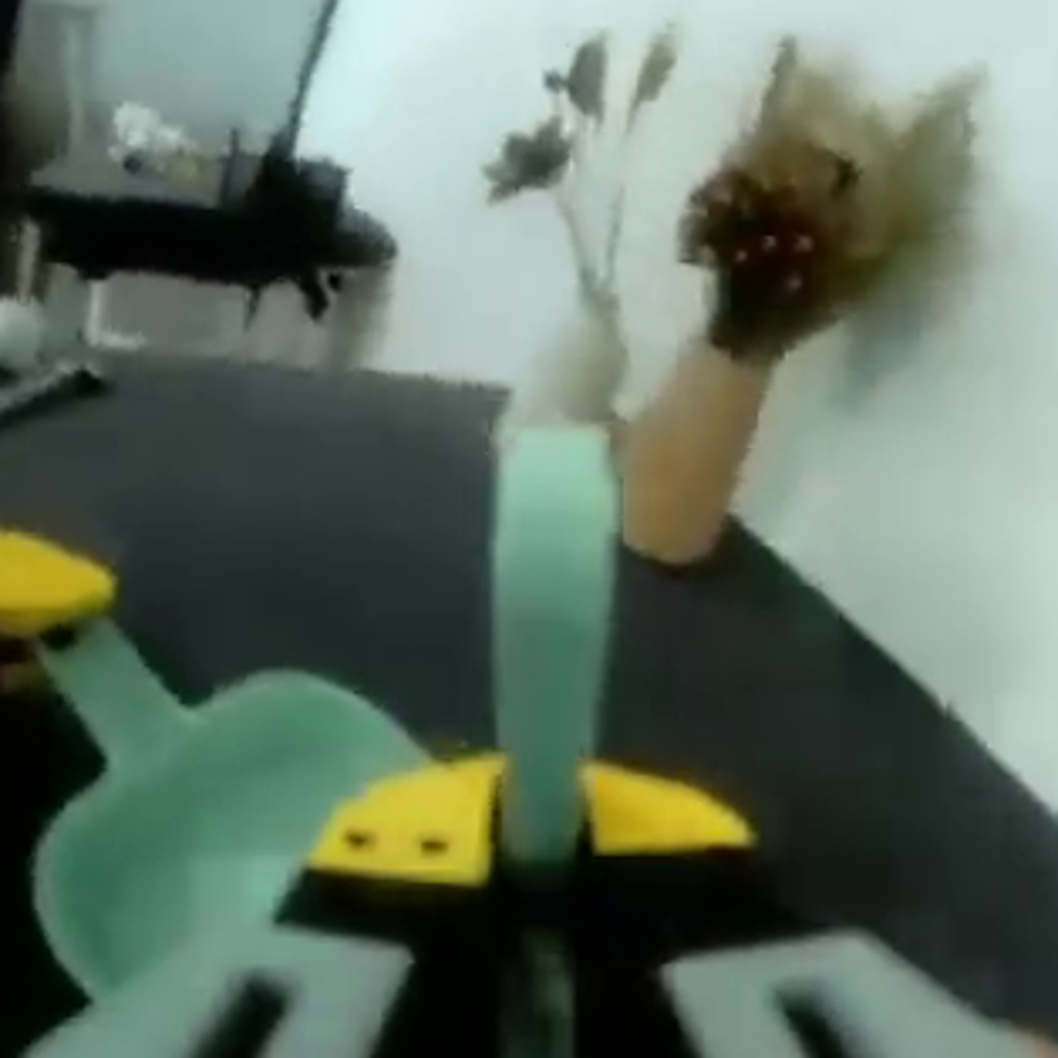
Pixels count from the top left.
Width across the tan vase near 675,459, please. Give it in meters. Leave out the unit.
0.08
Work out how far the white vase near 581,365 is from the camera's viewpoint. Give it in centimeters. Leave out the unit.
49
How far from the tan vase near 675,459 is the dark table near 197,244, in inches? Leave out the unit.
37
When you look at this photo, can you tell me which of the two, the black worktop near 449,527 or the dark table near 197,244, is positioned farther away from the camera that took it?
dark table
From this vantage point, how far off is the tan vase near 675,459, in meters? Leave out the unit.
0.43
